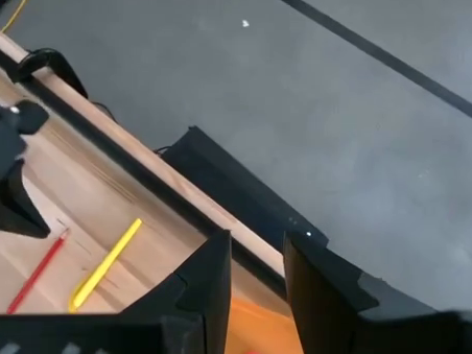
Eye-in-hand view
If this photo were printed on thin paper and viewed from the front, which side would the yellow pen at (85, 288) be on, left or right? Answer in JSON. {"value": "left"}
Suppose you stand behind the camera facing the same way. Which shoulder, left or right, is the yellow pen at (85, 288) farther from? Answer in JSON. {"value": "right"}
